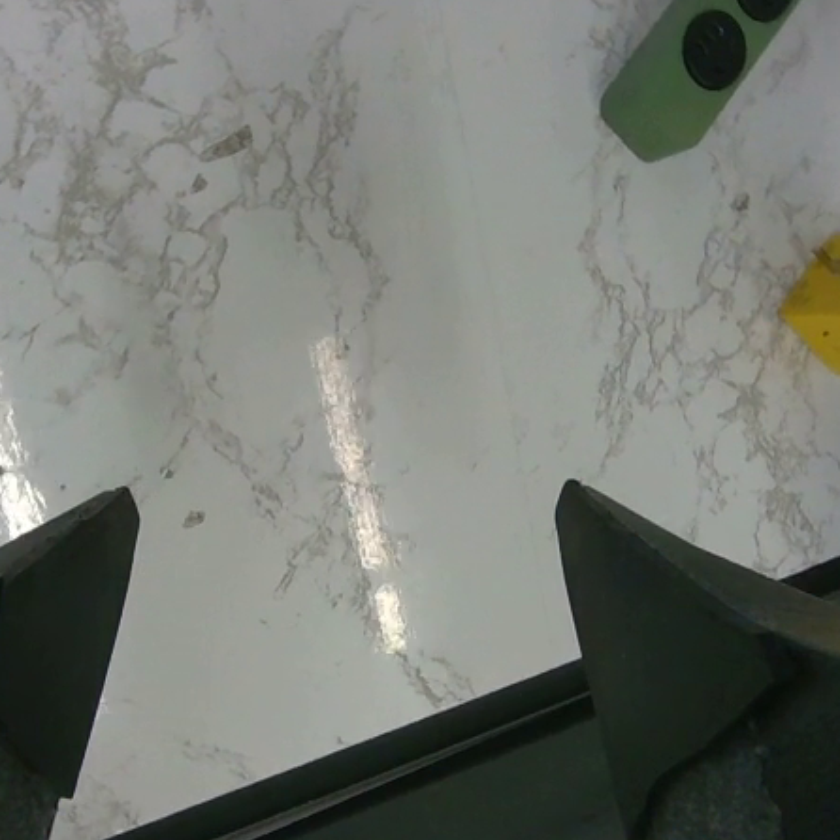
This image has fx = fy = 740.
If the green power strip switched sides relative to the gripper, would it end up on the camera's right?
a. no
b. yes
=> a
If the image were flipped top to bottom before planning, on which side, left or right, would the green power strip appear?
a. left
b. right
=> b
